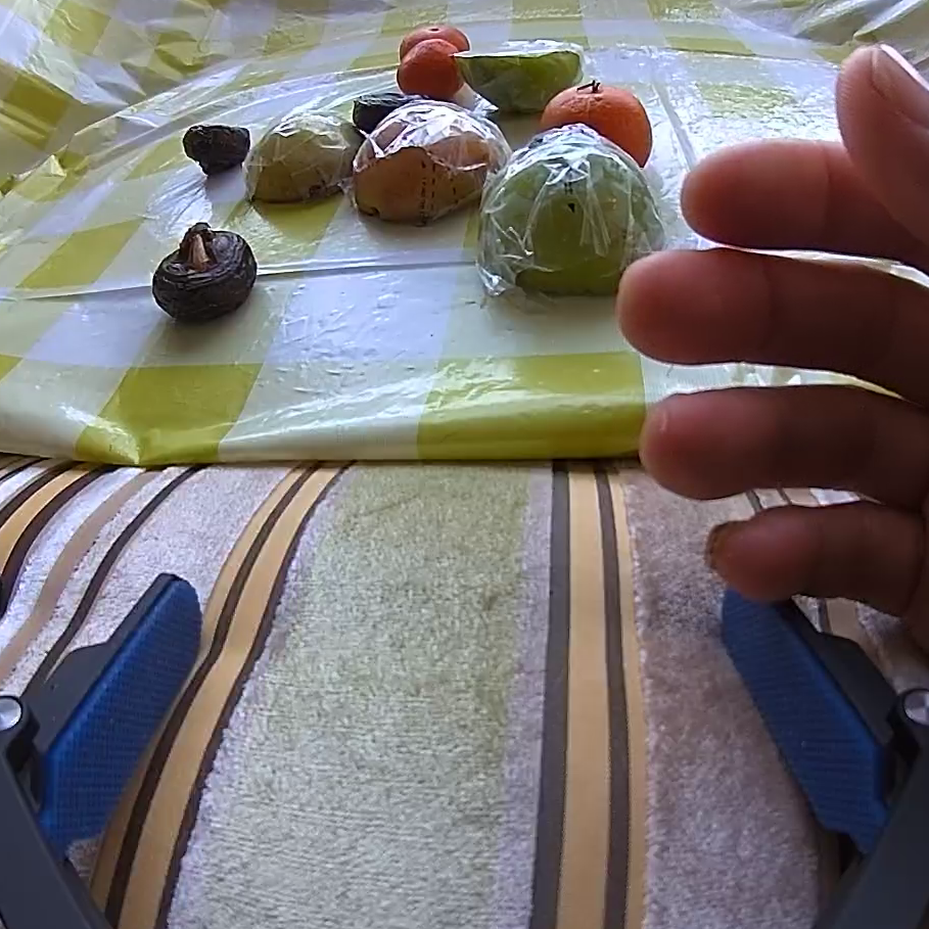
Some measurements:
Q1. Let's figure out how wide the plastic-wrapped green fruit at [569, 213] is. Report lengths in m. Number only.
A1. 0.056

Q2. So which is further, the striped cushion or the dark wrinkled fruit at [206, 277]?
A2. dark wrinkled fruit

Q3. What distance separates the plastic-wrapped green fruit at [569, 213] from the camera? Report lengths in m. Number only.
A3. 0.179

